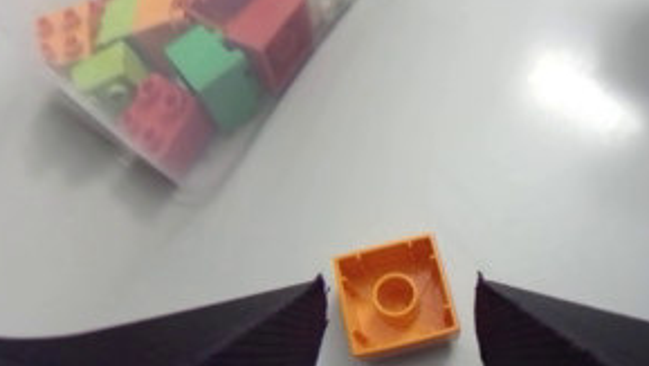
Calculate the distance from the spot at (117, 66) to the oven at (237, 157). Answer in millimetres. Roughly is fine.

Not in frame

Estimate the distance from the camera to the spot at (546, 57). Answer in millimetres. Roughly is fine.

Around 197 mm

So how far away from us is the orange brick at (391, 295) in this picture (millimetres)? Roughly is fine.

Around 152 mm

Estimate the true distance between the spot at (403, 63) and the spot at (510, 3). Answer in millimetres. Roughly is fine.

Around 62 mm

